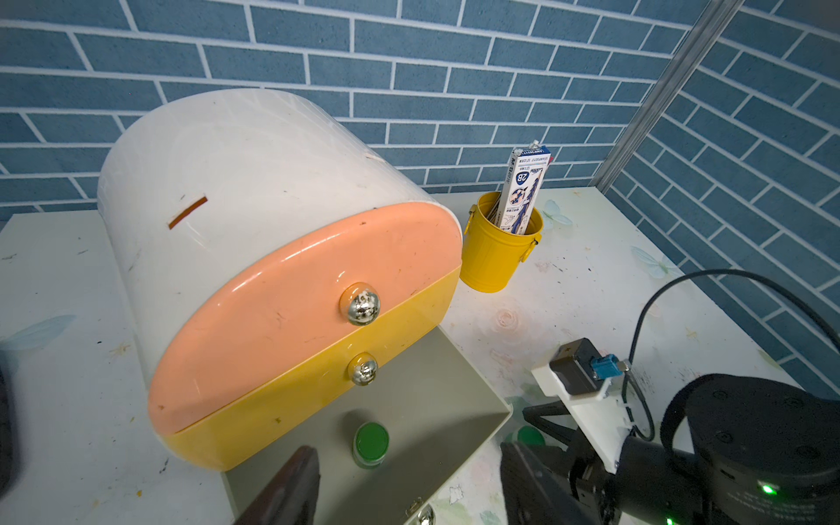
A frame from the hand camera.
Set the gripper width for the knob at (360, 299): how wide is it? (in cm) 2.3
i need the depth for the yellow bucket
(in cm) 42.4
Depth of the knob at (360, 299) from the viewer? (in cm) 16.2
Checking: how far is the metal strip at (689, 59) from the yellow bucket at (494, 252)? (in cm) 58.4
